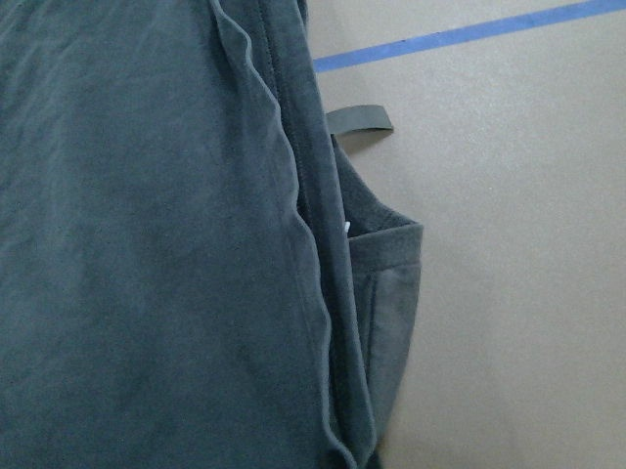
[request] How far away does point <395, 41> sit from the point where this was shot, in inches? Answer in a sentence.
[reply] The depth of point <395, 41> is 9.7 in.
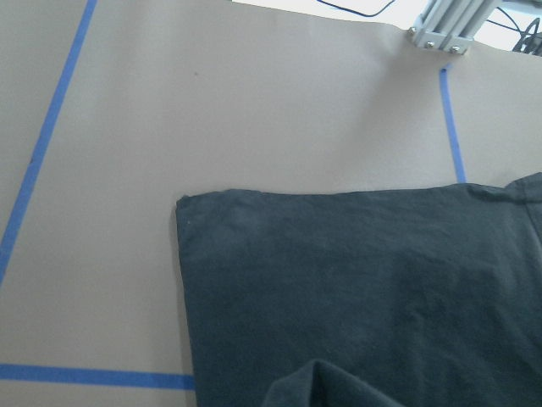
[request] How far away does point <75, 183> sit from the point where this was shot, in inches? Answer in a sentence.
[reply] The depth of point <75, 183> is 13.2 in.
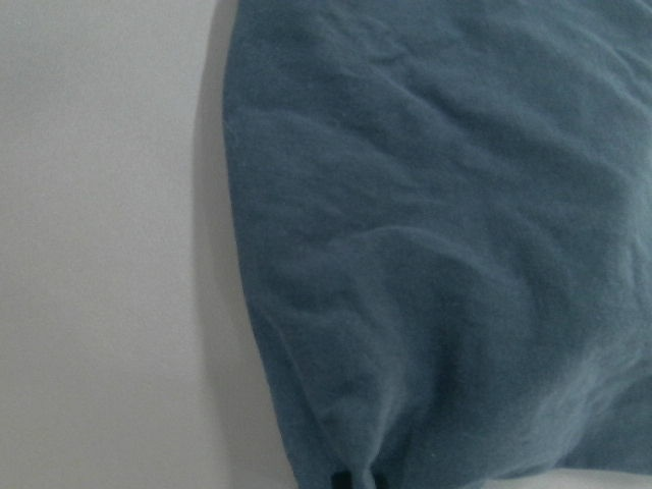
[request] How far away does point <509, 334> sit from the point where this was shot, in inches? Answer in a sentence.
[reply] The depth of point <509, 334> is 6.4 in.
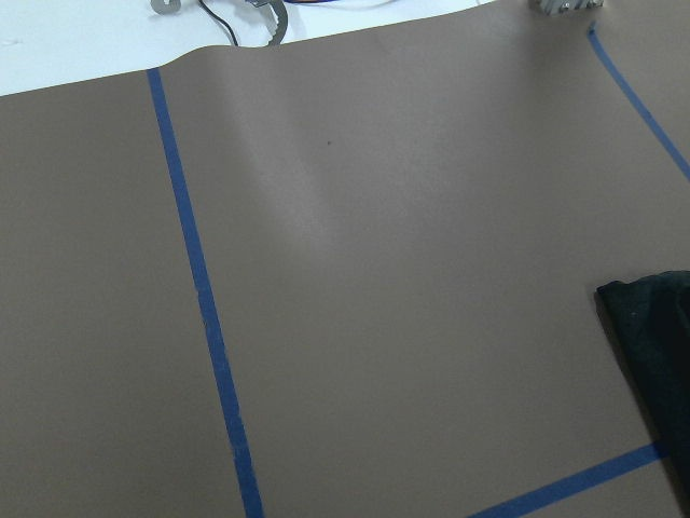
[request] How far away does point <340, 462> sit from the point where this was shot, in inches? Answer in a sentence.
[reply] The depth of point <340, 462> is 11.8 in.
